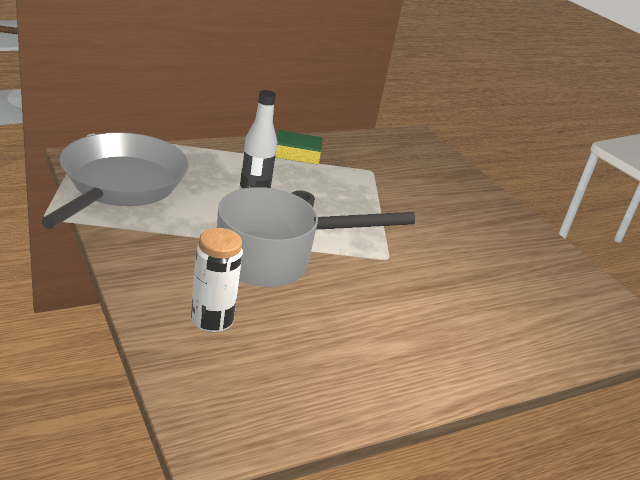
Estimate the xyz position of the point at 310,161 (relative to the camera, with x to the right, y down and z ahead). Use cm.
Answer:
(-2.1, -17.3, 164.6)

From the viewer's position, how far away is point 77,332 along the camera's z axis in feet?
6.492

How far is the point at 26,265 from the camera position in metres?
2.179

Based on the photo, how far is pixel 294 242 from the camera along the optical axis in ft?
3.980

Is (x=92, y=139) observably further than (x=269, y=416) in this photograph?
Yes

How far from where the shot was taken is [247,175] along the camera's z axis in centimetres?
140.7

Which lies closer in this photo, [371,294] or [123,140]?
[371,294]

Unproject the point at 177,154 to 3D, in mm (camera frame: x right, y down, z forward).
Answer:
(-288, -173, 1506)

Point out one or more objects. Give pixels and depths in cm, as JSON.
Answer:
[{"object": "bottle", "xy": [260, 145], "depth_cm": 136.9}, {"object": "pan", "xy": [119, 171], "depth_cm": 147.8}]

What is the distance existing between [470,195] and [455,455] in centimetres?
65.4

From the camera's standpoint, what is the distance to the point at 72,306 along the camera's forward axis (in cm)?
205.6

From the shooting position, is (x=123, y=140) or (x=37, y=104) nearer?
(x=123, y=140)

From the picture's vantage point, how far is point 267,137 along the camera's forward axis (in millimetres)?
1368

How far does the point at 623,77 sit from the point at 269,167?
3984 millimetres

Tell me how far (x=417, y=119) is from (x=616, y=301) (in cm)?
231.2

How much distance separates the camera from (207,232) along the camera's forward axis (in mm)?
1080

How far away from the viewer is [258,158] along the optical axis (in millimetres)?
1382

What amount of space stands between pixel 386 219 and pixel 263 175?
26.9 cm
